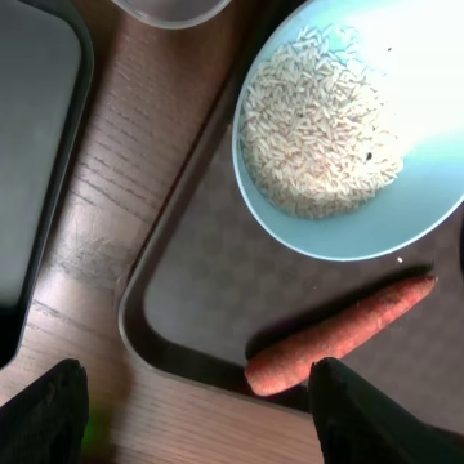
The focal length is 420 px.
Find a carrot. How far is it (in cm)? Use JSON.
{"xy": [276, 371], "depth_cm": 25.3}
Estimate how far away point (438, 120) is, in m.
0.204
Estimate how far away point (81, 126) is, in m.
0.210
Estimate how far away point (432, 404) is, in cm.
31.9
